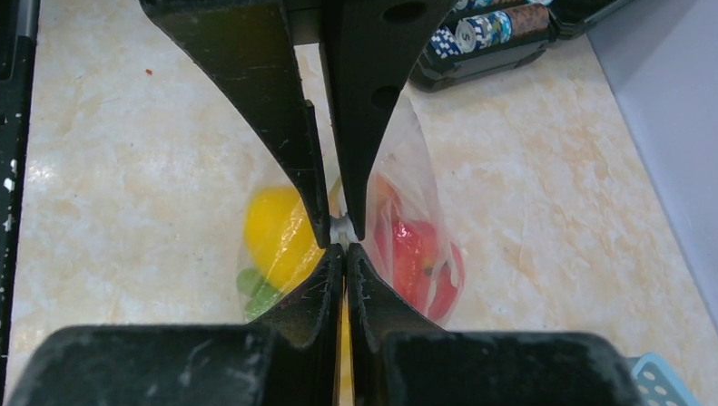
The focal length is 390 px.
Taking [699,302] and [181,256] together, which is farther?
[699,302]

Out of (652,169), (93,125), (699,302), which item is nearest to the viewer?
(93,125)

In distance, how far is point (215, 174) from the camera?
14.22 inches

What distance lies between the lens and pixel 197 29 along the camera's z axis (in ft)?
0.208

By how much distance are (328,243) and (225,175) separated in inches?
9.41

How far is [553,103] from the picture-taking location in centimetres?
52.7

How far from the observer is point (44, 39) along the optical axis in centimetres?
35.7

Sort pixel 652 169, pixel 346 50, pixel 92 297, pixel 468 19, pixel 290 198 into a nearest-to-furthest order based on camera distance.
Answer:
pixel 346 50 < pixel 290 198 < pixel 92 297 < pixel 468 19 < pixel 652 169

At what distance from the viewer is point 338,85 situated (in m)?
0.092

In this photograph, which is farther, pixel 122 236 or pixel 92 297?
pixel 122 236

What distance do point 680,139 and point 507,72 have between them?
0.820 feet

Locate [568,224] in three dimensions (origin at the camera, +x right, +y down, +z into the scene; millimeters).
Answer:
(248, 25, 462)

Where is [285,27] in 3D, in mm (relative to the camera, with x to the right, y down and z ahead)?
(-13, -31, 68)

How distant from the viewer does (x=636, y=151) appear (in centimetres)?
54.3

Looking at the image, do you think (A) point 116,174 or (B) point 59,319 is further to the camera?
(A) point 116,174

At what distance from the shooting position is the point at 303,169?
0.390 ft

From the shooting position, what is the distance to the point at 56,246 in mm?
304

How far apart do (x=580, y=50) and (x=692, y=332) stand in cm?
40.8

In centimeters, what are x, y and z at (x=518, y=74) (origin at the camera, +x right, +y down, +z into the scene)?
(21.5, -17.3, 52.7)

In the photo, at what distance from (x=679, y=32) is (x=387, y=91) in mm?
621

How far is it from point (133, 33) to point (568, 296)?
531 millimetres

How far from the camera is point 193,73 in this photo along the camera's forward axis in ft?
1.276

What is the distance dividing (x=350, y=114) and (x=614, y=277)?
1.556 ft
